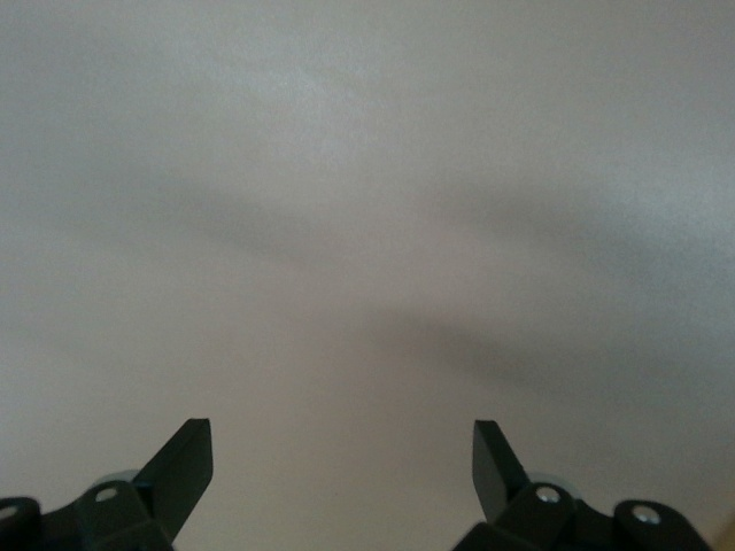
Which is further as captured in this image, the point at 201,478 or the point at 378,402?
the point at 378,402

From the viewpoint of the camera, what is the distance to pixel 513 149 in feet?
0.924

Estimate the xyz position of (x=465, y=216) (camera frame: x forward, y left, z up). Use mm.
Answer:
(298, -63, 43)

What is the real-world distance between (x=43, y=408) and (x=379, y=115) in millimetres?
398

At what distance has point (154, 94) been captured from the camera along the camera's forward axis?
31.0cm

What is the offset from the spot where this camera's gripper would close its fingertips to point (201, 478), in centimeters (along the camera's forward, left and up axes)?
(-2.1, 4.5, -0.2)

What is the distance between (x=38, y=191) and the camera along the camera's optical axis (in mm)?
346

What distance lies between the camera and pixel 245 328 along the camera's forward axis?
0.347m

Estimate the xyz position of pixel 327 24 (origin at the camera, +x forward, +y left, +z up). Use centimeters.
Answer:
(28.0, 2.7, 16.2)

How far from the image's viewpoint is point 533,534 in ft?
0.296

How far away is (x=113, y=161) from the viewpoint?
1.077ft

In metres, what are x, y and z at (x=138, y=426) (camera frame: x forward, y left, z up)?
(0.392, 0.206, -0.130)

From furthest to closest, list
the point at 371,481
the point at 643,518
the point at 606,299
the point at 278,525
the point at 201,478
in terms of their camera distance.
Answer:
1. the point at 278,525
2. the point at 371,481
3. the point at 606,299
4. the point at 201,478
5. the point at 643,518

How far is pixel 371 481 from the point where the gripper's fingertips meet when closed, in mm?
227

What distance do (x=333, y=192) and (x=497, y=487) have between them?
229mm

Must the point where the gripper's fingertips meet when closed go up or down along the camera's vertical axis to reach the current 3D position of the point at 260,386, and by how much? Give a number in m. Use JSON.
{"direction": "down", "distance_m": 0.023}

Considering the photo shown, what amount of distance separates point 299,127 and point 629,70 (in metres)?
0.206

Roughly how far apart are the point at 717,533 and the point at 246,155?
0.439 m

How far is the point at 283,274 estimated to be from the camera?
12.98 inches

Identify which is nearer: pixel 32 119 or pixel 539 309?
pixel 539 309

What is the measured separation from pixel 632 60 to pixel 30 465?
1.962 ft

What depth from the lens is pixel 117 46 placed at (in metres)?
0.305

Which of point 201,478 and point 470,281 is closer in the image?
point 201,478

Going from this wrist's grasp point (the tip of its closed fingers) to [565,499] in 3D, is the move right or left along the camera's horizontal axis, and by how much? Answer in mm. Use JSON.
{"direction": "right", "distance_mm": 56}

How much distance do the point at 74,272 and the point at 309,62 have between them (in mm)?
254

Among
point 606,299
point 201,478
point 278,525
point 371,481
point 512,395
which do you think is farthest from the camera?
point 278,525

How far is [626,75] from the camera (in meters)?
0.261
